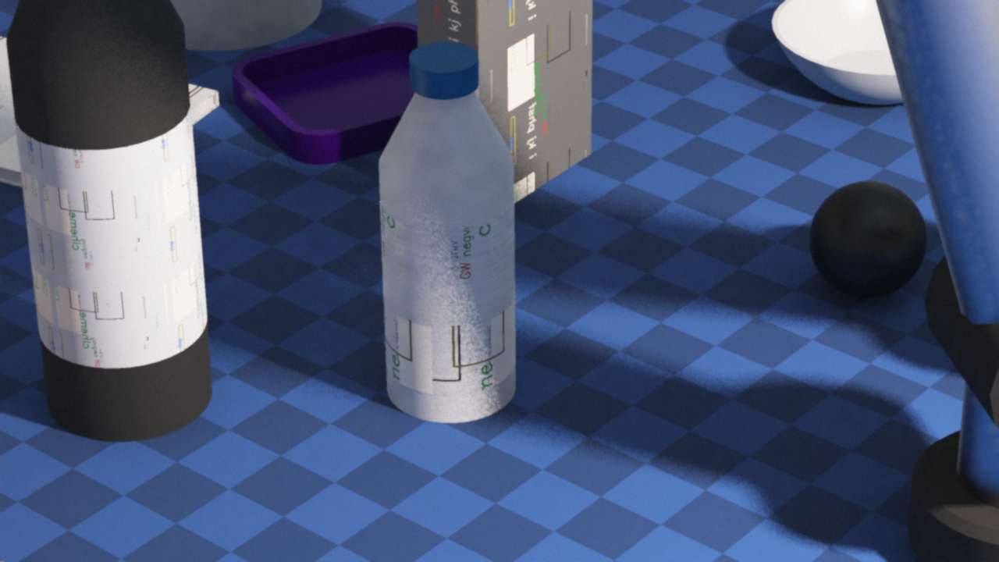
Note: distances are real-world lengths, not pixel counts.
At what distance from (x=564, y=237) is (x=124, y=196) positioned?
29.1cm

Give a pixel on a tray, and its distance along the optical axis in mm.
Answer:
(330,92), 1530 mm

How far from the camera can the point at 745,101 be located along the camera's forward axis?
152.2 centimetres

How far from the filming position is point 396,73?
1.549 m

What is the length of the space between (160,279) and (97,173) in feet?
0.204

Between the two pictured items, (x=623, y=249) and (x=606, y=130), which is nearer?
(x=623, y=249)

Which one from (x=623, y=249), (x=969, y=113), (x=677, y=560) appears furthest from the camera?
(x=623, y=249)

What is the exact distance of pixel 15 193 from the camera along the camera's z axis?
144.2 centimetres

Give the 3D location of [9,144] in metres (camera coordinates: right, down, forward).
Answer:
(-0.261, -0.073, 1.469)

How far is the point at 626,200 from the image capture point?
143.0 centimetres

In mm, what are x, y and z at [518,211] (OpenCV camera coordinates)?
(10, -36, 1420)

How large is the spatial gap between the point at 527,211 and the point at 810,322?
174 mm

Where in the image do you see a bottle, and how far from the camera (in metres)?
(448,246), 1.208 metres

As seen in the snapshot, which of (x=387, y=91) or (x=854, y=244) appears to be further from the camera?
(x=387, y=91)

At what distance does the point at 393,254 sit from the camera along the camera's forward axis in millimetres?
1223

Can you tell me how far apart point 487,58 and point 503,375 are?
0.187 meters

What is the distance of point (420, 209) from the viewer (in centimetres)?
120.1

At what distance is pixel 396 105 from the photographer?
151.6cm

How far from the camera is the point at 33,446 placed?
124.3cm
